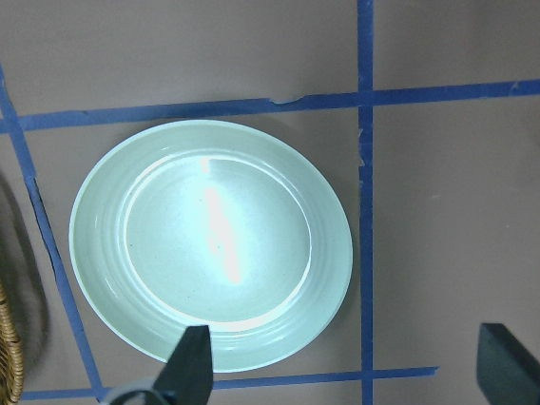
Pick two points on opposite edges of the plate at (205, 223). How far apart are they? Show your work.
Actual size ≈ 19.4 cm
Opposite edges: (71, 217), (349, 271)
Apparent size = sqrt((349 - 71)^2 + (271 - 217)^2) = 283 px
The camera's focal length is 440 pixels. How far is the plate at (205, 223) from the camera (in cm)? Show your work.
Depth = focal length * actual size / apparent size = 440 * 19.4 / 283 = 30.2 cm
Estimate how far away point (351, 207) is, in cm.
32.6
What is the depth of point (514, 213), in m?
0.331
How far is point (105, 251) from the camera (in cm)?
32.2
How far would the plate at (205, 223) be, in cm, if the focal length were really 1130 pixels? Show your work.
Depth = focal length * actual size / apparent size = 1130 * 19.4 / 283 = 77.5 cm
